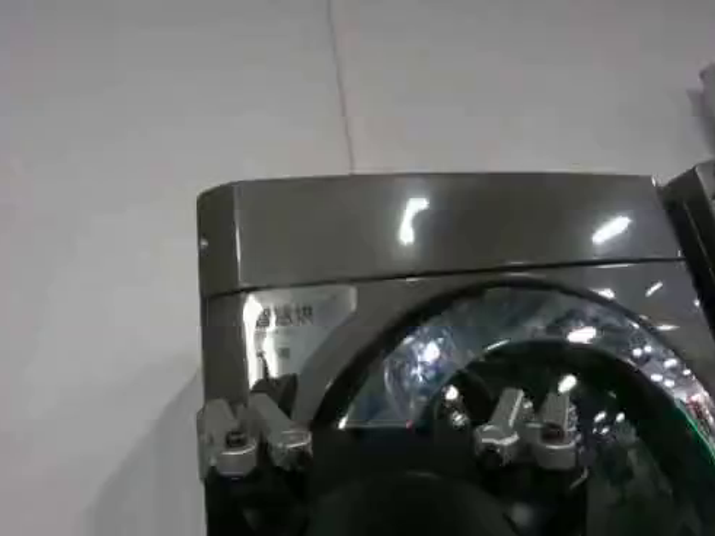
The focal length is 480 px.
Prompt: Report the depth value at the surface at (302, 348). Measure in cm. No need to be exact. Just the number.
Response: 50

Prompt: Depth reading at the surface at (552, 60)? Measure in cm. No need to be exact. Just the number.
Response: 193

Prompt: Going by depth from the camera, is the surface at (367, 388) the nearer one relative to the surface at (31, 356)?
Response: Yes

Prompt: Give the 3D distance separating the surface at (302, 348) and the surface at (367, 388). Measure in cm. No need to be exact. Just the number.
Response: 8

Prompt: Say whether the surface at (150, 392) is located less than 200 cm from the camera that shot this.
Response: Yes

Prompt: Say which is more distant from the camera: the surface at (227, 153) or the surface at (181, 305).
Response: surface at (227, 153)

Prompt: what is distance between the surface at (552, 60) and the surface at (227, 153)
Measure in cm. No need to be exact. Just the number.
Response: 137

Prompt: Can you estimate how far the surface at (150, 392) is from the surface at (181, 305)? Measure in cm. No need to be exact. Just the number.
Response: 22

